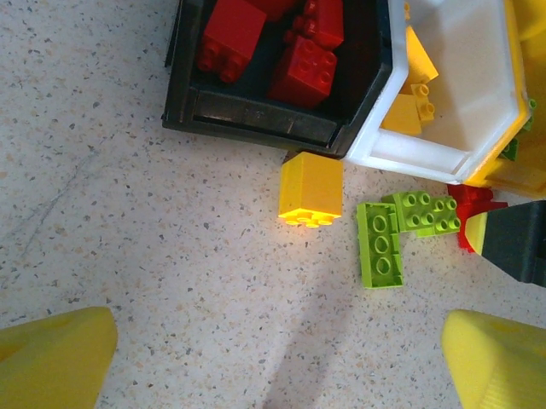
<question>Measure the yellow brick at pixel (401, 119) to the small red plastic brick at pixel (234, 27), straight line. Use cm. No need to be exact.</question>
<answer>14 cm</answer>
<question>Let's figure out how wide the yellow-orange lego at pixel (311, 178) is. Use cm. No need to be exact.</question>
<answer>4 cm</answer>
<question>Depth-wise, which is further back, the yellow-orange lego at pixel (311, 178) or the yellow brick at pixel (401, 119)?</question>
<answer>the yellow brick</answer>
